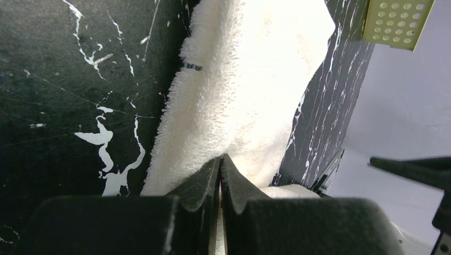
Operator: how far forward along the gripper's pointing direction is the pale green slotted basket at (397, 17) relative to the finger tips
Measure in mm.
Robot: 296 millimetres ahead.
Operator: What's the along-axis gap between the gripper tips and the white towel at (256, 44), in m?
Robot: Looks like 0.030 metres.
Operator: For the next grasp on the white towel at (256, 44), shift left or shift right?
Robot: That's right.
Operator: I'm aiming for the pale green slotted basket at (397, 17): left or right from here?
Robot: Right for the pale green slotted basket at (397, 17).
